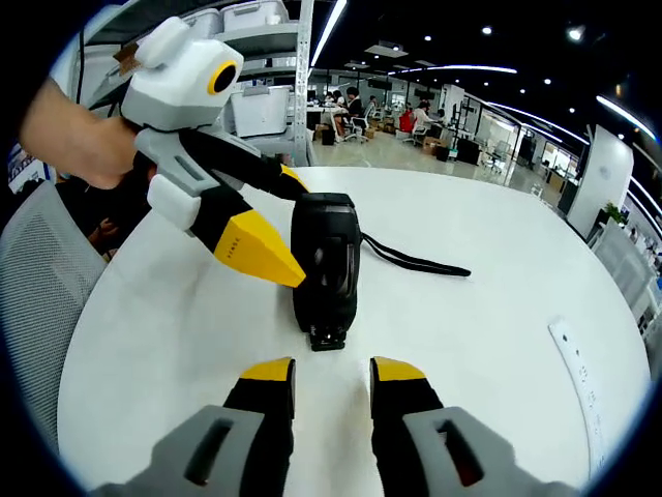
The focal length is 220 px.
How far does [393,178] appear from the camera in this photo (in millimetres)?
420

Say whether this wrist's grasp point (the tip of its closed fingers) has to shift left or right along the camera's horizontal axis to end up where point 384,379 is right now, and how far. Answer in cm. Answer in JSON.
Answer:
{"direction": "right", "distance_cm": 1.8}

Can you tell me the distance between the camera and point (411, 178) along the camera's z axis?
1.424 ft

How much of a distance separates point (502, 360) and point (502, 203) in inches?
17.40

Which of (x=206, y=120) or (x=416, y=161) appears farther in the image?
(x=416, y=161)

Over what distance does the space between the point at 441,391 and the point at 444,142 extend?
4992 millimetres

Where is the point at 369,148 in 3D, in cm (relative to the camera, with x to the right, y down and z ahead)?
(64.5, -199.0, 365.1)

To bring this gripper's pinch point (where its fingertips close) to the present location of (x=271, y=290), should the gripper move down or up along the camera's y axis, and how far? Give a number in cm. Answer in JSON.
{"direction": "up", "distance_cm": 3.1}

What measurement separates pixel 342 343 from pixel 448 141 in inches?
198.95

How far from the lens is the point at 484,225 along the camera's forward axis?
1.011 feet

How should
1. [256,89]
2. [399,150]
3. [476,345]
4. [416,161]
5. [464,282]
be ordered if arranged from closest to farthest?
[476,345] < [464,282] < [256,89] < [416,161] < [399,150]

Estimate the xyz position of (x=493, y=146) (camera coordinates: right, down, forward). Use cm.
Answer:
(396.6, -274.0, 385.4)

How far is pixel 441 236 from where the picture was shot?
26.9 centimetres

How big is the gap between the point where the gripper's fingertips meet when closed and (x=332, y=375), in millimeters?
22

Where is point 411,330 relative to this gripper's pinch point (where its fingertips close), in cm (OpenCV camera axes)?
(5.8, -0.1, 3.7)

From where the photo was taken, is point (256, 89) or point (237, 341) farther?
point (256, 89)

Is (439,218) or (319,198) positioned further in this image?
(439,218)

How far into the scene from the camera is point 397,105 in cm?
451.1

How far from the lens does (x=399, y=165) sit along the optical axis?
3.03 meters

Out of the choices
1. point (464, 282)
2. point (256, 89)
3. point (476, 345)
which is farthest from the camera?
point (256, 89)

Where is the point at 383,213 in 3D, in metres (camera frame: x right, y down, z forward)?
(0.069, -0.061, 0.302)

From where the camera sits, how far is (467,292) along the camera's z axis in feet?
0.64

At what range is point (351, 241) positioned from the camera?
0.426 feet

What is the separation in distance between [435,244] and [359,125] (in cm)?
420.5

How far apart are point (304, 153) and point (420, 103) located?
5641 mm

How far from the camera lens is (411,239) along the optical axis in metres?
0.26

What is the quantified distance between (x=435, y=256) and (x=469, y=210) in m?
0.19
